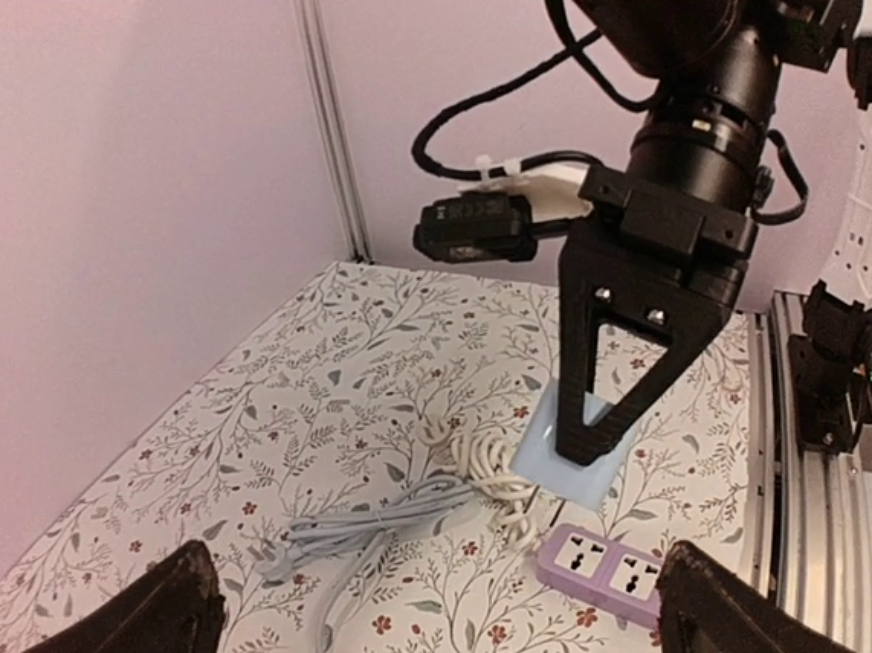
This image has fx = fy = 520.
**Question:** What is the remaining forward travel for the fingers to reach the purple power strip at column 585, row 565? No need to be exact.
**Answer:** 19 centimetres

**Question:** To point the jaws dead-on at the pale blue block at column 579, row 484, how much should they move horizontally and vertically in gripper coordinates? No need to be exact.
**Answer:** Right: 5 centimetres, down: 5 centimetres

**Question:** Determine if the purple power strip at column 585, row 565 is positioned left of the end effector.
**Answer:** No

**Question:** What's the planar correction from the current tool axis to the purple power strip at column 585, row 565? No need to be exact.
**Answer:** Right: 12 centimetres, down: 25 centimetres

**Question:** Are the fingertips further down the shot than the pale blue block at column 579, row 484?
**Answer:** Yes

